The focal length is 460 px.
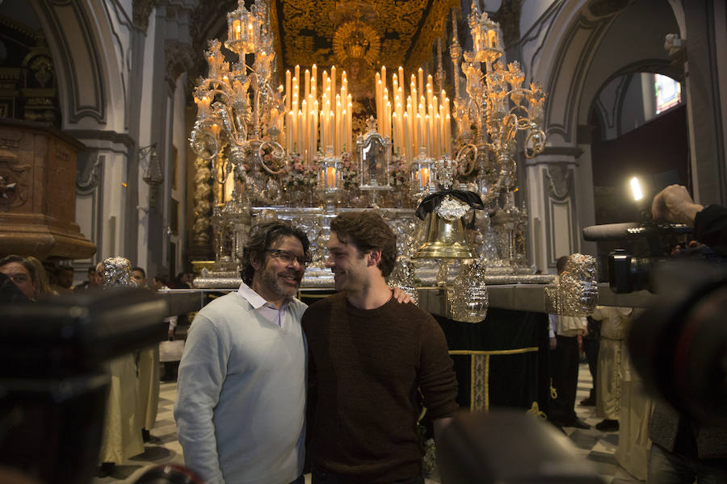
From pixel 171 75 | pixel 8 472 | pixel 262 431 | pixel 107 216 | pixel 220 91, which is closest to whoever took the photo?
pixel 8 472

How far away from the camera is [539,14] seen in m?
8.98

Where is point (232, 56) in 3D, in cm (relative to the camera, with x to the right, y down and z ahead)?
(-389, -551, 1357)

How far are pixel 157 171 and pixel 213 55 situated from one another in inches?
185

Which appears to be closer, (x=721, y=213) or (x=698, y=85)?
(x=721, y=213)

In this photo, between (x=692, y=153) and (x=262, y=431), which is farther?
(x=692, y=153)

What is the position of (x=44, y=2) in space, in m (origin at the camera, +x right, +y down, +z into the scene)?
(-5.00, -3.76, 7.19)

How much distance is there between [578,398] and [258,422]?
5662mm

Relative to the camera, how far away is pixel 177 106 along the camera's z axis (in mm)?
12148

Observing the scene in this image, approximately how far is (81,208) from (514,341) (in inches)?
294

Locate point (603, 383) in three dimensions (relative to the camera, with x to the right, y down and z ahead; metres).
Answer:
(2.53, 1.49, 4.82)

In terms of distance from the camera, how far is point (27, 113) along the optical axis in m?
9.62

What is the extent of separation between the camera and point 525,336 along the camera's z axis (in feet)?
12.3

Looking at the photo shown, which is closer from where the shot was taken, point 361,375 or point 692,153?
point 361,375

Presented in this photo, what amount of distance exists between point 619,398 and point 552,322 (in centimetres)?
103

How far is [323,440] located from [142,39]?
934 cm

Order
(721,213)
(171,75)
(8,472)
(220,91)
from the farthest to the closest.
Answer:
(171,75) → (220,91) → (721,213) → (8,472)

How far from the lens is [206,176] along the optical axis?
13.0 meters

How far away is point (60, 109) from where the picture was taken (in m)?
10.1

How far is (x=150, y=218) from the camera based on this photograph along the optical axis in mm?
9281

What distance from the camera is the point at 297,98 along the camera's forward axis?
16.4 feet

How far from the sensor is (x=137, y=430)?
4.11 metres

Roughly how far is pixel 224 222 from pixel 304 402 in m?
2.64
